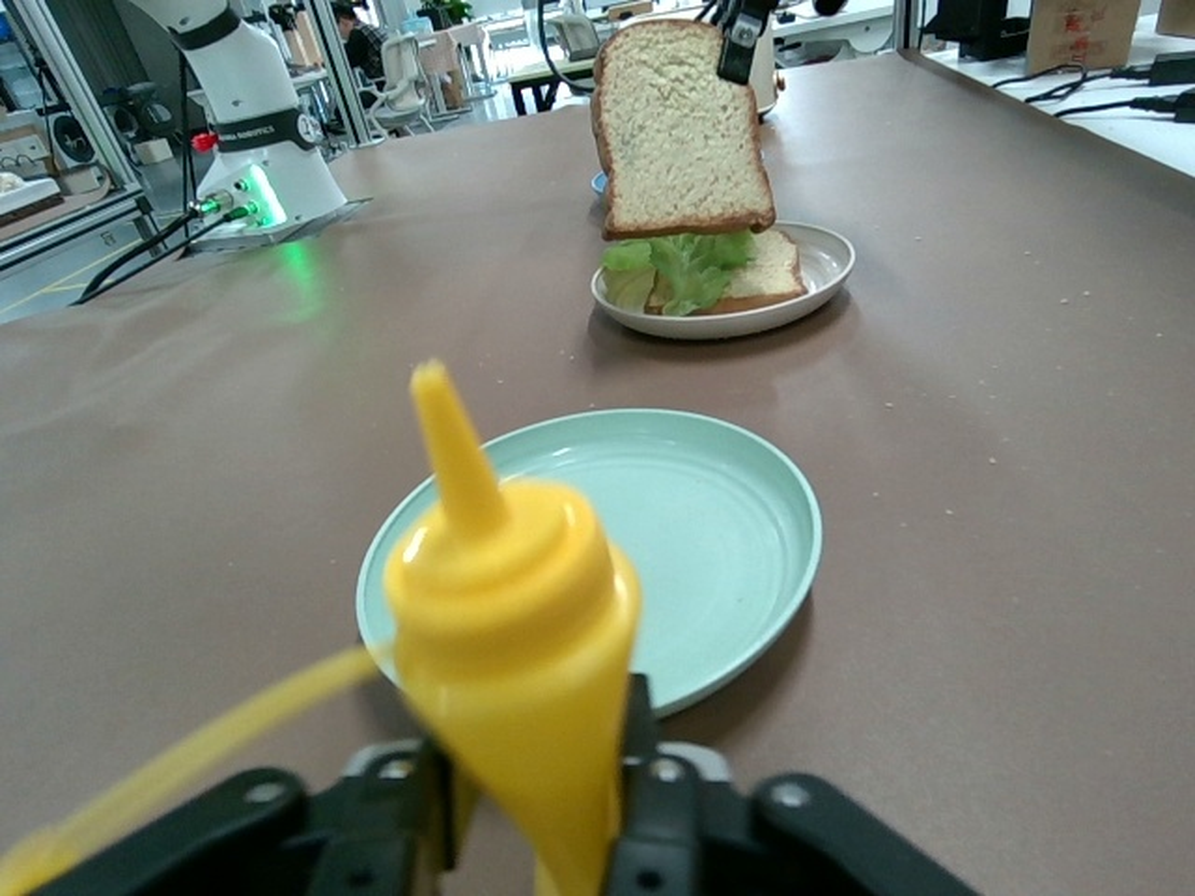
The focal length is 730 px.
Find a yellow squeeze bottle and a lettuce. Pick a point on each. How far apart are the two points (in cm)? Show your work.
Yellow squeeze bottle: at (512, 596), depth ≈ 9.5 cm
Lettuce: at (695, 266), depth ≈ 52.8 cm
Offset across the image ≈ 17.4 cm
Depth offset = 52.8 - 9.5 = 43.3 cm
Distance = sqrt(offset across the image^2 + depth offset^2) = sqrt(17.4^2 + 43.3^2) = 46.7 cm
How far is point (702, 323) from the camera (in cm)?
47.7
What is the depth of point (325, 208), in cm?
103.1
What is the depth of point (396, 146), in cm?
152.0
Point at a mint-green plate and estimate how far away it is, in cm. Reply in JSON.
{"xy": [716, 521], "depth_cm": 33.2}
